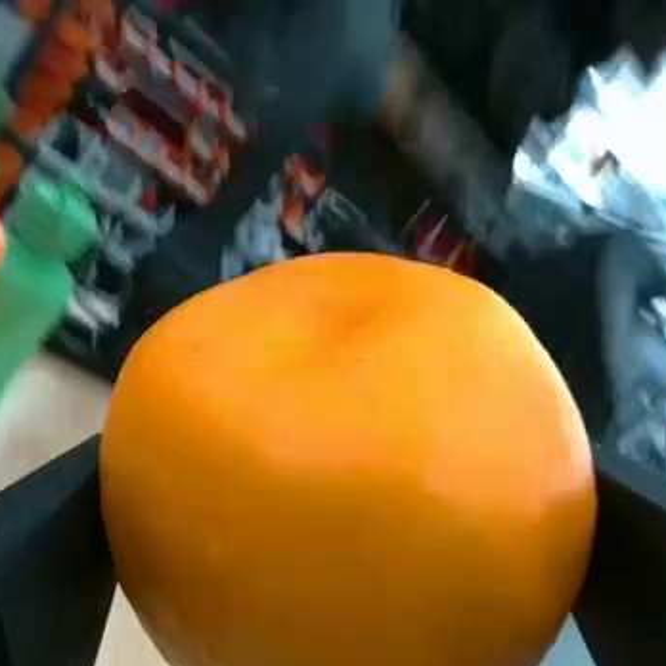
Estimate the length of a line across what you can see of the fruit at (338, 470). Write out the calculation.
Actual span ≈ 6.4 cm
Edges: (100, 470), (592, 470)
Span in pixels = 592 − 100 = 492 px
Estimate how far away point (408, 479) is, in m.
0.07
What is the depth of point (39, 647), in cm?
7.0
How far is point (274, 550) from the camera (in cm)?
7.2
